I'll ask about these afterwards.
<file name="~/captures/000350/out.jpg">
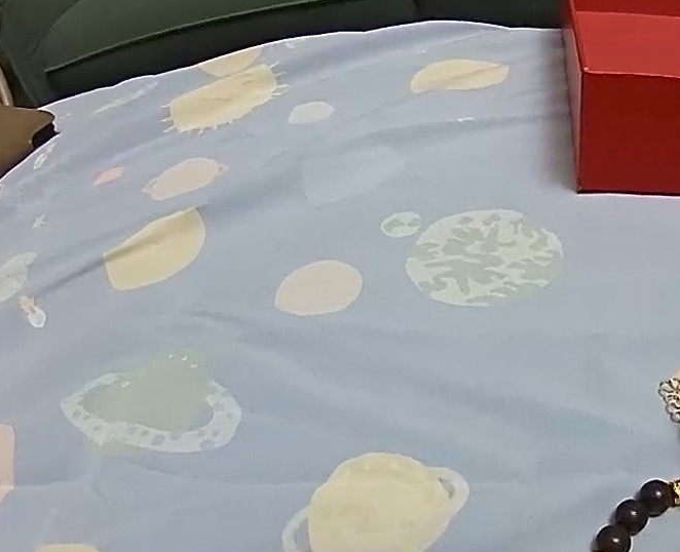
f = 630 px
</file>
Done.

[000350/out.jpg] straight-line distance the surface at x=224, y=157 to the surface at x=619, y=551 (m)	0.26
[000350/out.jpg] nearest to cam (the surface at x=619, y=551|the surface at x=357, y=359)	surface at x=619, y=551
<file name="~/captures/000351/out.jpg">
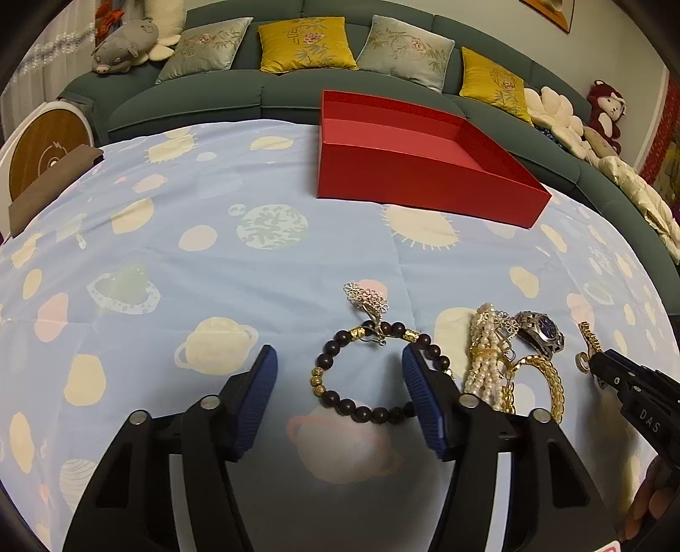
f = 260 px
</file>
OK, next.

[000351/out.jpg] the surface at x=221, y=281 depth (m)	0.15
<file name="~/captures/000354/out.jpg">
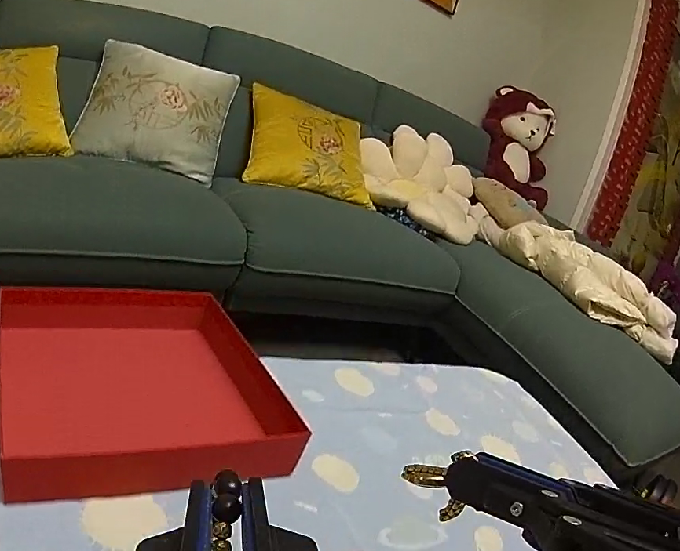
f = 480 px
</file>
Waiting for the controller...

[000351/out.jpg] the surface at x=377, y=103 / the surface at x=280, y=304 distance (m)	0.36
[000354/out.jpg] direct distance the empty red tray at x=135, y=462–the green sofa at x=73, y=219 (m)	0.72
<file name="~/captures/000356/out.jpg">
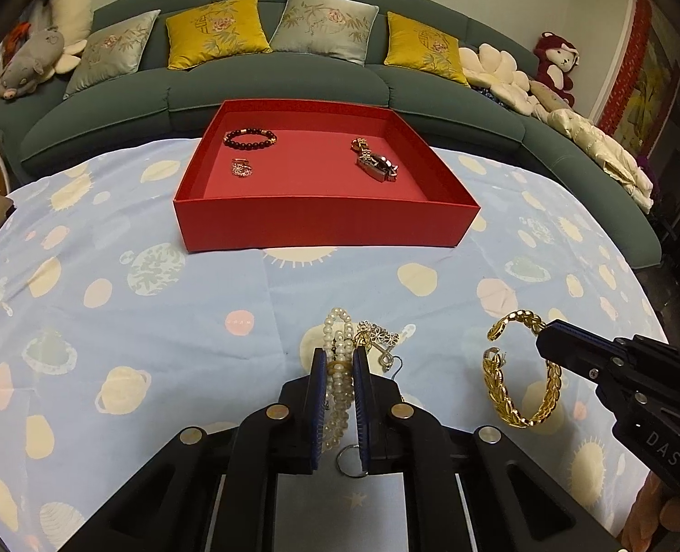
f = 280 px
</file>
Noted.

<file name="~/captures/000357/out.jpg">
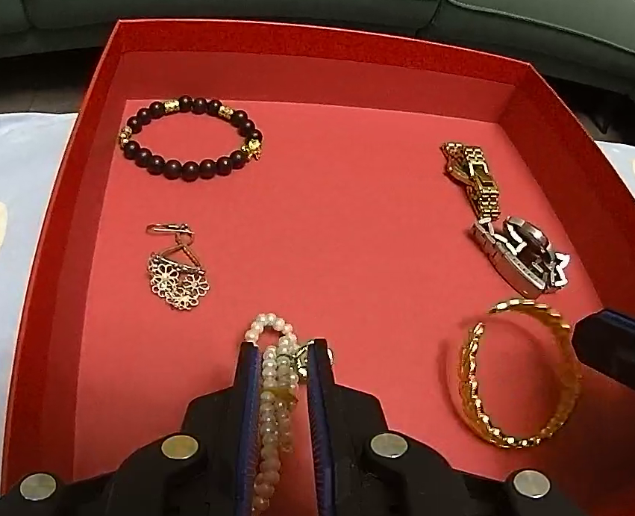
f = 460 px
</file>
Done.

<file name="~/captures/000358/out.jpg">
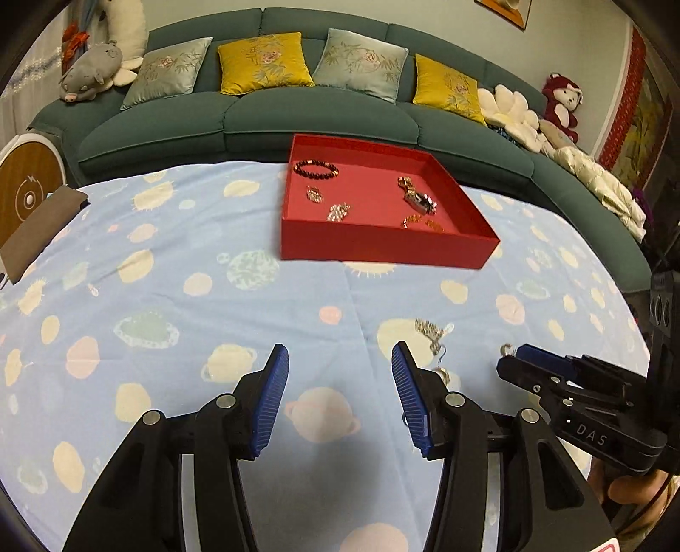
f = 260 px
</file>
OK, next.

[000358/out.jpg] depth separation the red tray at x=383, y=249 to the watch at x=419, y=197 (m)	0.10
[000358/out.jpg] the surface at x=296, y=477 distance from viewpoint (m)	0.14
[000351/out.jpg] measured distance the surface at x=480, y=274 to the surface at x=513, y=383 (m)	0.09
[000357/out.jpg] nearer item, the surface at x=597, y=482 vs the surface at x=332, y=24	surface at x=597, y=482
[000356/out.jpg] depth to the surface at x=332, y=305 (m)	0.19
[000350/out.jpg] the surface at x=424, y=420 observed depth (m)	0.16
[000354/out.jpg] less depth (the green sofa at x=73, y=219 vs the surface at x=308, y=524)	surface at x=308, y=524
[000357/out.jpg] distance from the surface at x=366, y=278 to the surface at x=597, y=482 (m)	0.13
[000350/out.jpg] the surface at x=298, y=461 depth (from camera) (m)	0.16
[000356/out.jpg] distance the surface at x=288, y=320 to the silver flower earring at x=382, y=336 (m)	0.06
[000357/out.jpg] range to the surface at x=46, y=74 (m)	0.85
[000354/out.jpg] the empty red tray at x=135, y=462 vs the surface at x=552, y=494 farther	empty red tray at x=135, y=462
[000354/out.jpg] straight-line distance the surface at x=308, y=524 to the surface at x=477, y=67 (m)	2.37
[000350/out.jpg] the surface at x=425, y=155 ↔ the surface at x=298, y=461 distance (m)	0.15
